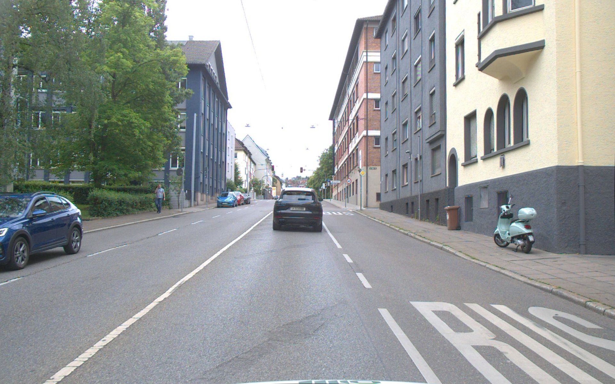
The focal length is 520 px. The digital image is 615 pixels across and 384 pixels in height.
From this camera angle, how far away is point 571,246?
1290 centimetres

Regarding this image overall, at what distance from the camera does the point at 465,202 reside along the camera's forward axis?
66.4 feet

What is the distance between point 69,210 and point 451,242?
11.0 meters

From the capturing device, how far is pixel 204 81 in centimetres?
5585

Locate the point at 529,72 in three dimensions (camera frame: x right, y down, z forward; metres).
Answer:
(6.24, -3.19, 14.84)

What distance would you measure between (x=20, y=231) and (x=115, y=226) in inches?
528

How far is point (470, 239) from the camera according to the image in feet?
55.5

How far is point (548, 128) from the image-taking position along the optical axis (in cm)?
1369

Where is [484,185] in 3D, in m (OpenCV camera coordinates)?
(6.02, -0.11, 18.07)

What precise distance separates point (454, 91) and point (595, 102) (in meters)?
9.12

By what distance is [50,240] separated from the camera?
11.8 metres

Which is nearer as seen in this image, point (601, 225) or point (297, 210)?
point (601, 225)

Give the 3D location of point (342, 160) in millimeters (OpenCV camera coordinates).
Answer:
(4630, -4078, 78794)

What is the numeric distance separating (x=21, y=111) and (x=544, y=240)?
21.4m

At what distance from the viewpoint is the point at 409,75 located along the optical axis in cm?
3150

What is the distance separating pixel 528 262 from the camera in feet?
38.8

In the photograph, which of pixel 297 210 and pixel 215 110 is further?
pixel 215 110

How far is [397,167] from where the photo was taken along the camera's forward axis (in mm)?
35109

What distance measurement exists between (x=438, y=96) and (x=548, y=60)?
10106mm

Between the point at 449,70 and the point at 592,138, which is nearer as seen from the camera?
the point at 592,138

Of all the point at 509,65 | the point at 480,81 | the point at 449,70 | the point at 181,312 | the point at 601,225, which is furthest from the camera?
the point at 449,70

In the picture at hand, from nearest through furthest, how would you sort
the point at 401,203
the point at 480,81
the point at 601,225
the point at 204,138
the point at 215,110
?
the point at 601,225 < the point at 480,81 < the point at 401,203 < the point at 204,138 < the point at 215,110

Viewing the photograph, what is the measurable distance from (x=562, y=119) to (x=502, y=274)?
4.88 metres
